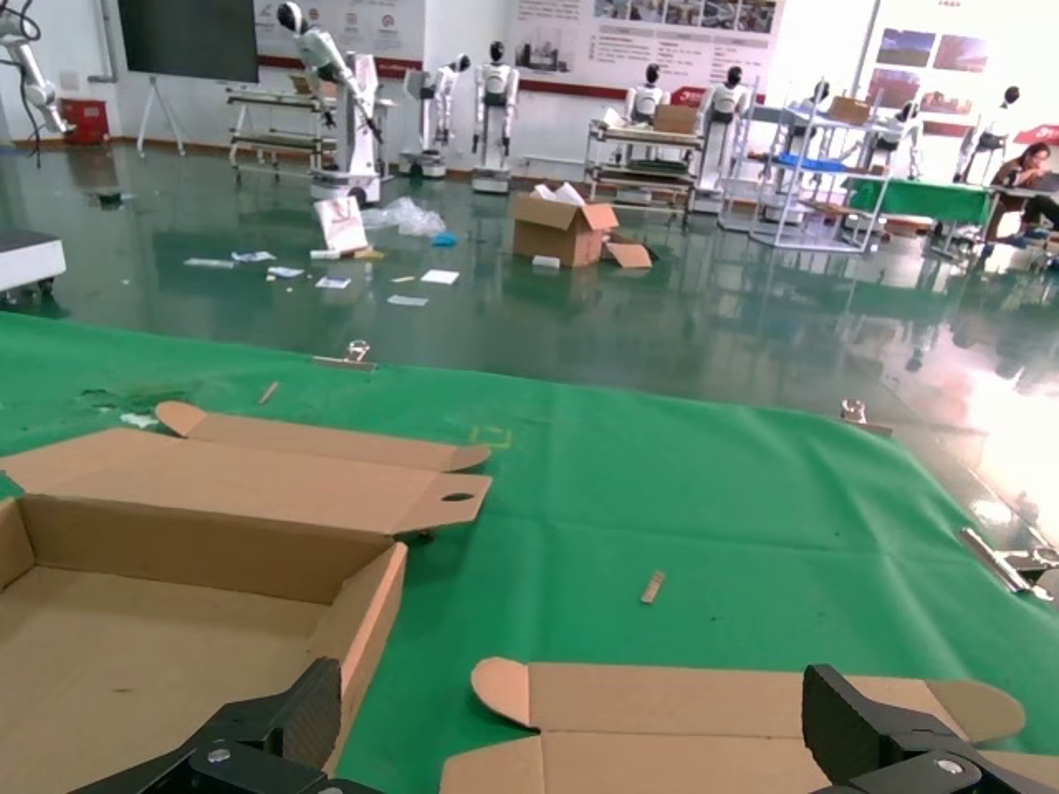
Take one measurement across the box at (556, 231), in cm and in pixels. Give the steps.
Real size ≈ 57.3 cm
Endpoints: (514, 226), (603, 238)
Apparent size = √((603 − 514)² + (238 − 226)²) = 90 px
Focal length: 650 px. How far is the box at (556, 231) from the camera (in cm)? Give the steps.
Distance = focal length × real size ÷ apparent size = 650 × 57.3 ÷ 90 = 413.8 cm
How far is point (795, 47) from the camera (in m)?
5.13
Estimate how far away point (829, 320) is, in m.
3.62
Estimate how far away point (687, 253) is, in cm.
462.1
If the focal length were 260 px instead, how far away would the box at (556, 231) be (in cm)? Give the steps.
Distance = focal length × real size ÷ apparent size = 260 × 57.3 ÷ 90 = 165.5 cm
